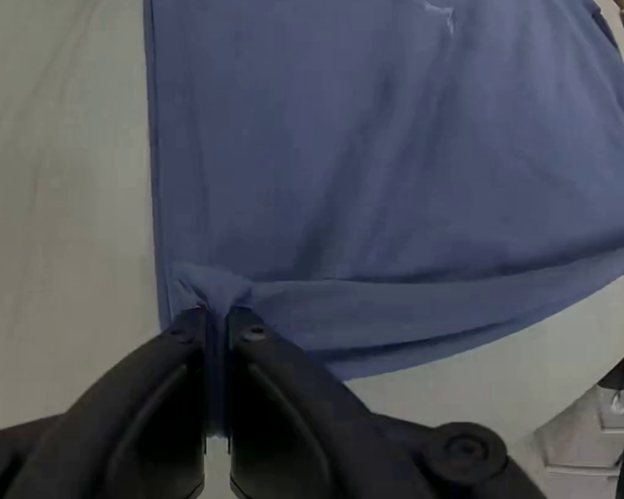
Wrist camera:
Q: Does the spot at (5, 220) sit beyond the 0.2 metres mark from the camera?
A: No.
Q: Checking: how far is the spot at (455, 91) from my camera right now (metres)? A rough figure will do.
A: Its depth is about 0.19 metres.
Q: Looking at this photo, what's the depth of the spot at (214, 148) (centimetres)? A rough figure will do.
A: The spot at (214, 148) sits about 16 centimetres away.
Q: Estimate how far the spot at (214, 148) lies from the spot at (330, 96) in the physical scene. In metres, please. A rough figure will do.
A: Just about 0.07 metres.
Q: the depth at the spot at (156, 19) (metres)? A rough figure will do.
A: I'd estimate 0.16 metres.
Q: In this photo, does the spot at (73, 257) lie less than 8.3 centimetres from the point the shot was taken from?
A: No.
